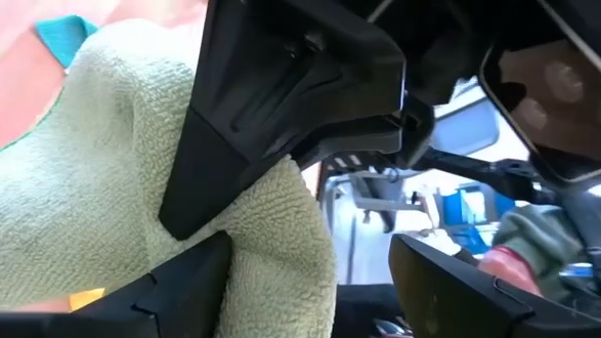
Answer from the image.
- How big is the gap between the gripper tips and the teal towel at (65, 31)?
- 0.383 m from the fingertips.
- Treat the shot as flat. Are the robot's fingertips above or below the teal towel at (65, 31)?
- In the shot, the robot's fingertips are below the teal towel at (65, 31).
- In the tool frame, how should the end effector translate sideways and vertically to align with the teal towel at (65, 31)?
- Move the gripper 0.236 m to the left and 0.093 m up.
